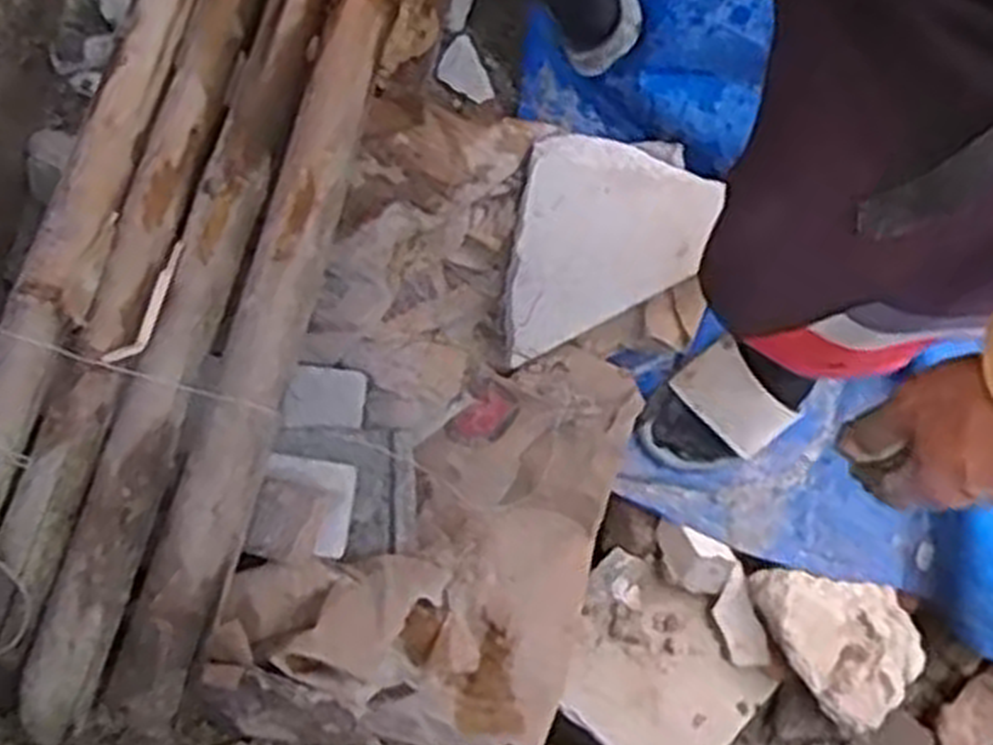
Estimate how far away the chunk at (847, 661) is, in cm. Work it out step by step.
Opposite edges: (769, 568), (872, 730)
Real span ≈ 18.7 cm
Apparent span = √((872 - 769)² + (730 - 568)²) = 192 px
Focal length ≈ 1080 px
Depth = focal length × real span / apparent span = 1080 × 18.7 / 192 = 105.2 cm
